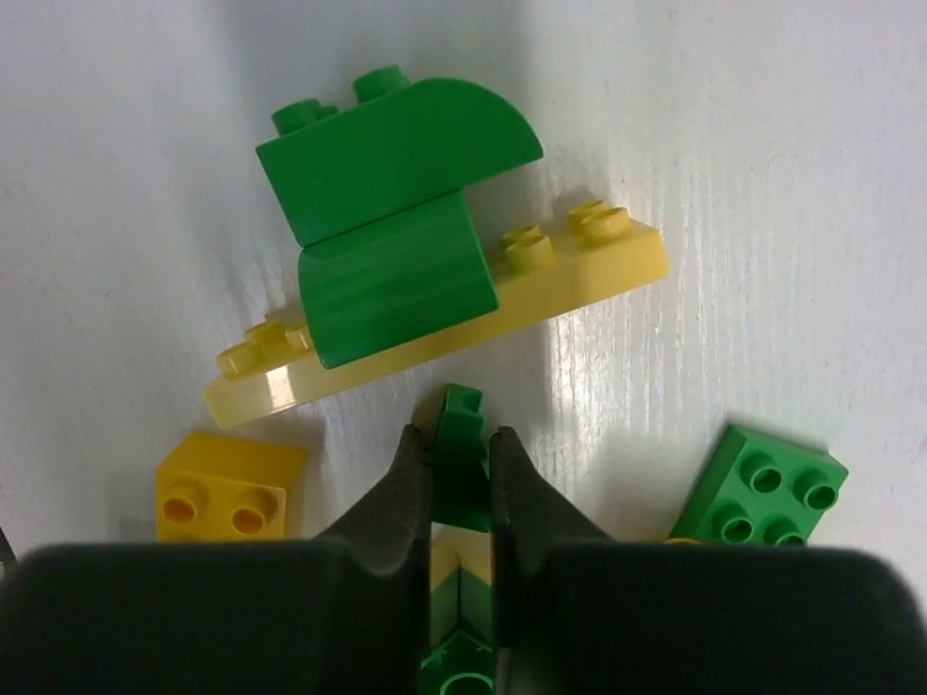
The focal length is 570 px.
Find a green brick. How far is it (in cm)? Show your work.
Position in the image: (400, 278)
Edges: (305, 312), (479, 249)
Size in pixels = sqrt((479 - 305)^2 + (312 - 249)^2) = 185 px
Physical size: about 3.2 cm
Distance = focal length * physical size / size in pixels = 570 * 3.2 / 185 = 9.9 cm
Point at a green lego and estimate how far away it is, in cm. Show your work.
Position in the image: (764, 491)
Edges: (701, 479), (820, 516)
Size in pixels = sqrt((820 - 701)^2 + (516 - 479)^2) = 125 px
Physical size: about 3.1 cm
Distance = focal length * physical size / size in pixels = 570 * 3.1 / 125 = 14.1 cm
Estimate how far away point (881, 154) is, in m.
0.13
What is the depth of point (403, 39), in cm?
11.9
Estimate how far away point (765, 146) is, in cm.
12.8
